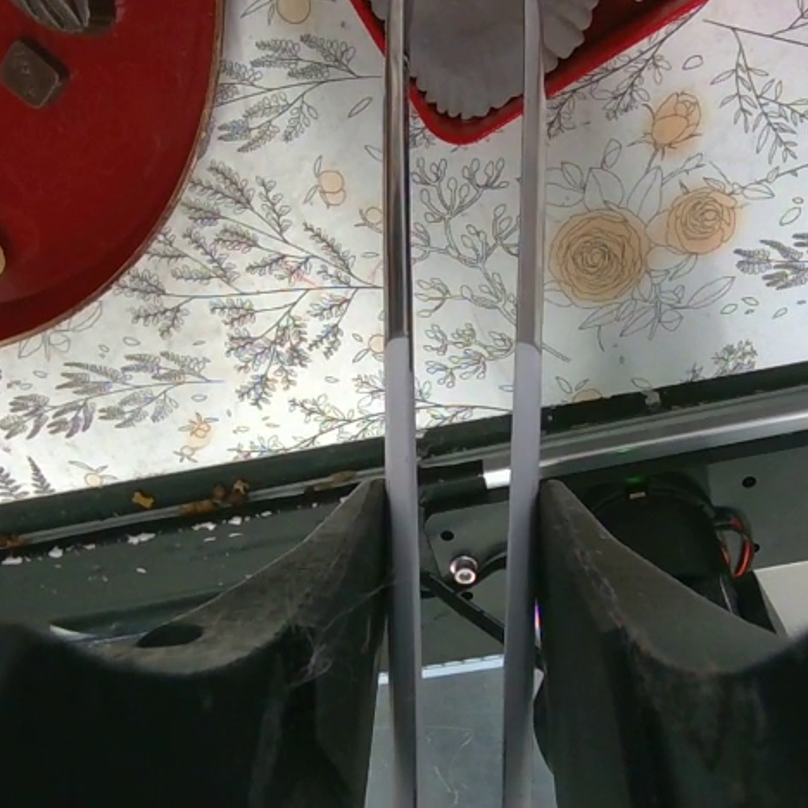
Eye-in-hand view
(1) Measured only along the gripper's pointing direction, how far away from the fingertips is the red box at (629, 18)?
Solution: 16.3 cm
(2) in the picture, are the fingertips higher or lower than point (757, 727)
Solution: higher
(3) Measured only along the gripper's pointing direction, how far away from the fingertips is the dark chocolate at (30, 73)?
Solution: 16.9 cm
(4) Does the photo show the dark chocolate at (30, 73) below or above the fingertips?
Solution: above
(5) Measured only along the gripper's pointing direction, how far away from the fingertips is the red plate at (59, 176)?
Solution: 16.4 cm
